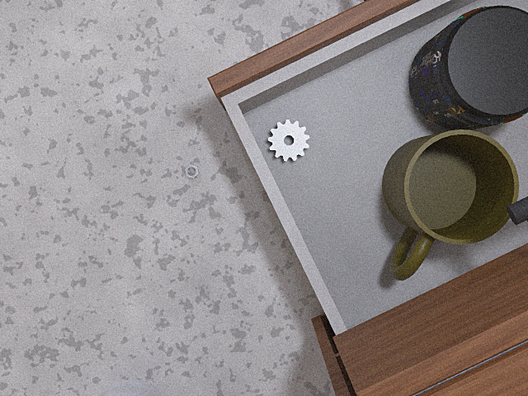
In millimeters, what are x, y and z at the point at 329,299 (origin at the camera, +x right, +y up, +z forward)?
(42, -64, 551)

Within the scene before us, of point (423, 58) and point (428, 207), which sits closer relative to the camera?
point (423, 58)

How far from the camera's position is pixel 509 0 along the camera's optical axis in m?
0.650

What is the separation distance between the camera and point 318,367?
669mm

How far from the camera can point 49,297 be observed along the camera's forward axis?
0.667 meters

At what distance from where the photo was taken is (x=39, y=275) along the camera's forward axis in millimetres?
667

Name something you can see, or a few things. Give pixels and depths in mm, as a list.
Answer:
- mug (447,193): 651 mm
- jar (473,70): 532 mm

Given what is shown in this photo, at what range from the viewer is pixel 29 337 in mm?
668

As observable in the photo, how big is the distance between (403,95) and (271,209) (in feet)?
0.431

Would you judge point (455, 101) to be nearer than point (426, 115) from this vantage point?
Yes

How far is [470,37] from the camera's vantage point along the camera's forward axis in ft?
1.743

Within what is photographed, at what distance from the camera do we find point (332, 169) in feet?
2.147

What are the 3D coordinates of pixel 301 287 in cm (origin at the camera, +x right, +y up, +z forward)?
(2.9, -6.9, 66.7)

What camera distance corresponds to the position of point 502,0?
2.134 feet

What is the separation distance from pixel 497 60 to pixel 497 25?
0.022 m

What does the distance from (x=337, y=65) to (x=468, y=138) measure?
0.112 meters

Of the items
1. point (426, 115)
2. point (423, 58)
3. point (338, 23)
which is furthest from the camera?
point (426, 115)

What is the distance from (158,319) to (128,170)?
117mm
